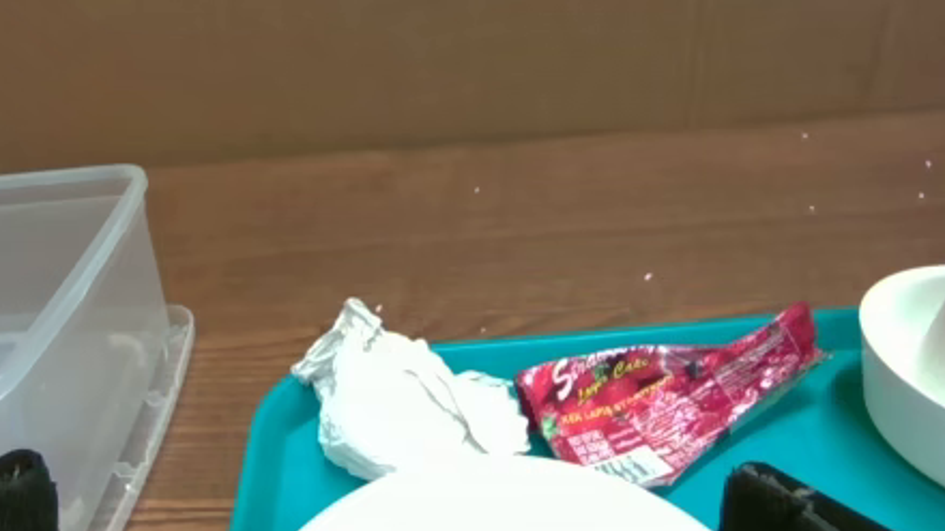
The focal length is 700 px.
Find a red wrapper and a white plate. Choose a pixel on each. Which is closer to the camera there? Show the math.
Red wrapper: at (634, 409), depth ≈ 30.3 cm
White plate: at (529, 529), depth ≈ 25.6 cm
Depths: 25.6 < 30.3
Closer: white plate
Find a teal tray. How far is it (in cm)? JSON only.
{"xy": [810, 435], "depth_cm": 29.9}
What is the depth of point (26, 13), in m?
0.586
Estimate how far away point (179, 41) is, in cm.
58.9
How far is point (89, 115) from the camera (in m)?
0.630
